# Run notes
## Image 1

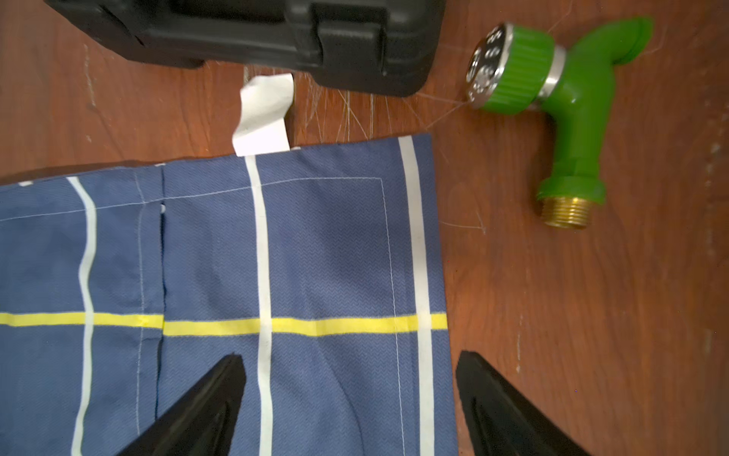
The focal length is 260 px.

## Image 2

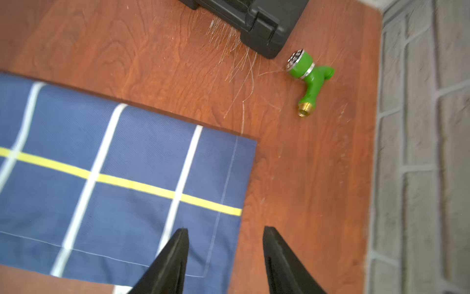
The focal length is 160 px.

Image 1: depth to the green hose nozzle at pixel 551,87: 13.6 cm.
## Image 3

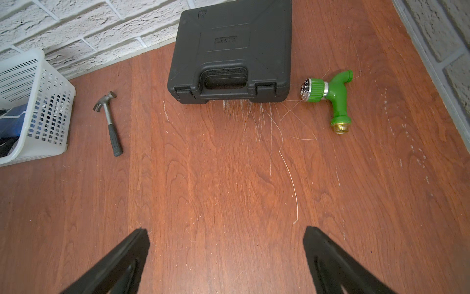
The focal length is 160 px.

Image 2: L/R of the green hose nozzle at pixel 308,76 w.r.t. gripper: Right.
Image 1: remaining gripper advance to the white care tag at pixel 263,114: 13.6 cm.
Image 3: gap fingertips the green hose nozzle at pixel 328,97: 29.6 cm.
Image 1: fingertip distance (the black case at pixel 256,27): 17.4 cm.
